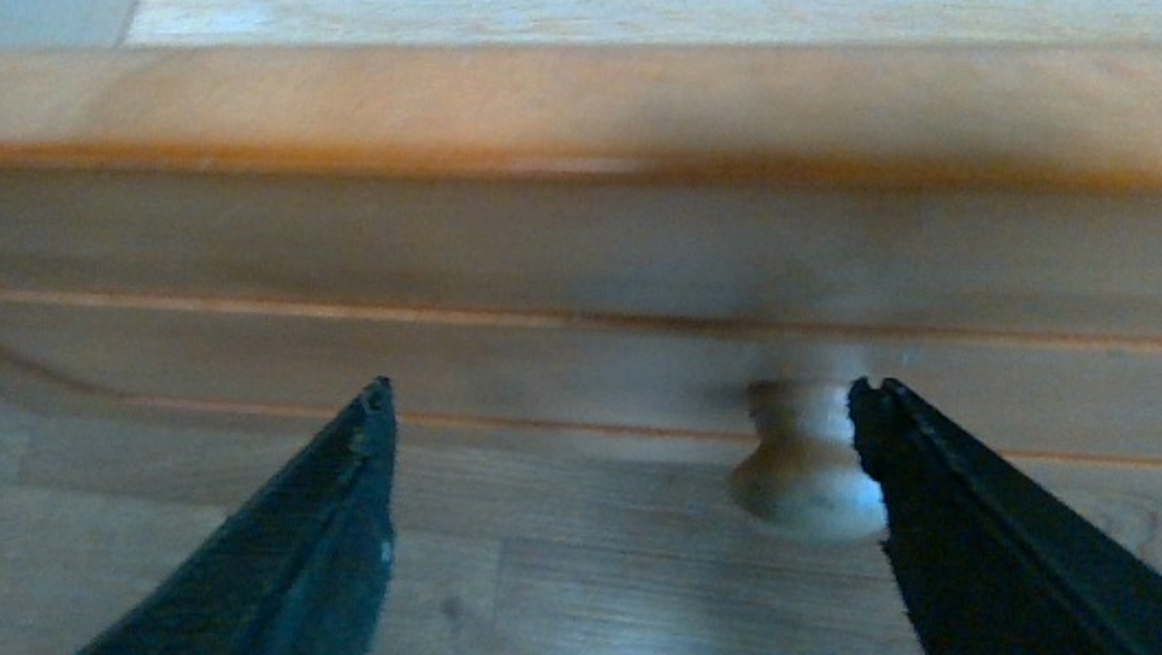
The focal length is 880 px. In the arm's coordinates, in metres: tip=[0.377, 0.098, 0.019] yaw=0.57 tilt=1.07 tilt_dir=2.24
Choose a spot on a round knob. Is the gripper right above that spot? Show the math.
Round knob: pixel (807, 467)
Spot straight below the gripper: (686, 643)
Error right in the picture ≈ 0.022 m
Error up in the picture ≈ -0.005 m (measured in the arm's xy plane; from this camera angle, the point appears above the landing spot)
Picture right, in the arm's axes = (cos(yaw), sin(yaw)) = (cos(0.57), sin(0.57)) = (0.842, 0.540)
Picture up, in the arm's axes = (-sin(yaw), cos(yaw)) = (-0.540, 0.842)
Move = error right × picture right + error up × picture up = 0.022 × (0.842, 0.540) + (-0.005) × (-0.540, 0.842) = (0.021, 0.008) m
Target = tip + move = (0.377, 0.098) + (0.021, 0.008) = (0.398, 0.106) m
Distance to move = √(0.021² + 0.008²) = 0.022 m
Lined up (within 0.02 m)? 0.022 ≥ 0.02, so no
